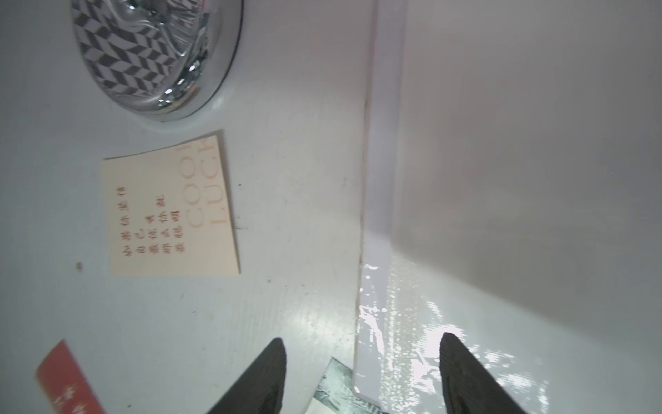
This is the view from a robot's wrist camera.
If you swept your gaze across the photo from one side edge to the other, which edge, left or right, should you start from to reach the cream printed card near <169, 215> as late as possible?
Right
To centre the thin white open book near <501, 161> in the photo, should the camera be panned right or left?
Right
In a horizontally mirrored copy of this shot, the thin white open book near <501, 161> sits on which side of the cream printed card near <169, 215>, right or left?
Left
